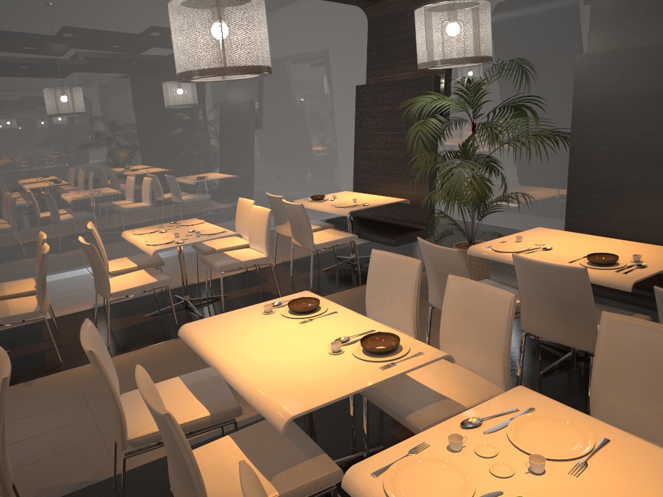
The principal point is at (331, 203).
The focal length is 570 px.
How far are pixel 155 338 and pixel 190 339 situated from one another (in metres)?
2.16

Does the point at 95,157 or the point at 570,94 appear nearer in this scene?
the point at 570,94

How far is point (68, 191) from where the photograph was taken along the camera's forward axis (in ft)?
22.5

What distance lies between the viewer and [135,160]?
23.8 feet

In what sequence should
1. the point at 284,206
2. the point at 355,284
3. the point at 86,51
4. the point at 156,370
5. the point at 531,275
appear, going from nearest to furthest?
the point at 531,275 → the point at 156,370 → the point at 355,284 → the point at 284,206 → the point at 86,51

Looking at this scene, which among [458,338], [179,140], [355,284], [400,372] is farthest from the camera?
[179,140]

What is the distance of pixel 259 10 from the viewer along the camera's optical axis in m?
3.64

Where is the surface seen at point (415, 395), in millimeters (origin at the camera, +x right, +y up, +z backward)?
(368, -838, -2495)

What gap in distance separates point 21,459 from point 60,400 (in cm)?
66

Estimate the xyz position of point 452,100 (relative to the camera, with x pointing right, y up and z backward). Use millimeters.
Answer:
(1174, 1001, -5567)

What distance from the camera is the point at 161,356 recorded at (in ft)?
14.2

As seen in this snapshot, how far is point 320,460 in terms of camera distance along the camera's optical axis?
2.09 metres

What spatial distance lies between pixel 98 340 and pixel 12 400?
5.72 ft

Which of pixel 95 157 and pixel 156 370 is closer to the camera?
pixel 156 370

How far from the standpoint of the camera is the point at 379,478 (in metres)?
1.57

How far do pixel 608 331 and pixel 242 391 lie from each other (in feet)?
4.65

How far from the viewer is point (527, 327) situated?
3168mm

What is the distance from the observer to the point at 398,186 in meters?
6.36

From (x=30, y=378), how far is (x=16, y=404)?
38 centimetres

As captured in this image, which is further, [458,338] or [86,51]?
[86,51]

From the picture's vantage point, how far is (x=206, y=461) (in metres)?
2.16

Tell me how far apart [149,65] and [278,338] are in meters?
5.57

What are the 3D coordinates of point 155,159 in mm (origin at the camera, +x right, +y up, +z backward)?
(-2263, 566, -7370)
